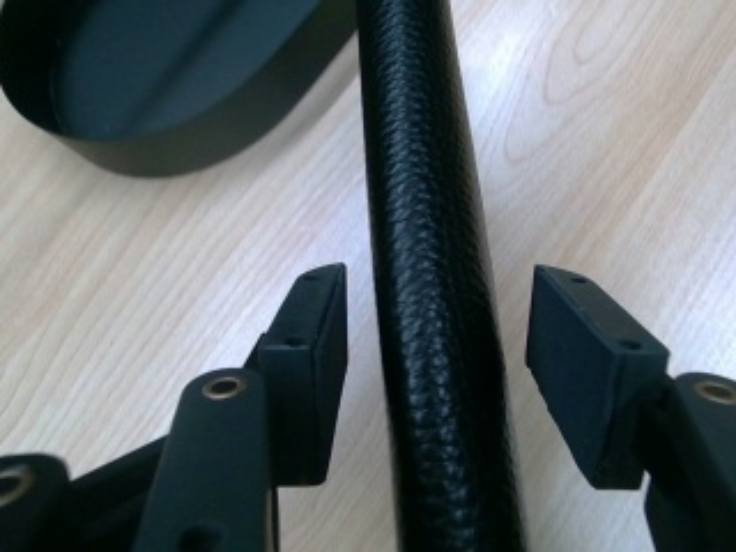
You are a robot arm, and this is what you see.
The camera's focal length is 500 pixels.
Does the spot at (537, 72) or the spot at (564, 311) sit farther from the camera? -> the spot at (537, 72)
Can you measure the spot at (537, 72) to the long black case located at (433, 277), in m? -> approximately 0.148 m
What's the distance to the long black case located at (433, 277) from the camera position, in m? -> approximately 0.088 m
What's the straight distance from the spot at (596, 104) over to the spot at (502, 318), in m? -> approximately 0.092 m
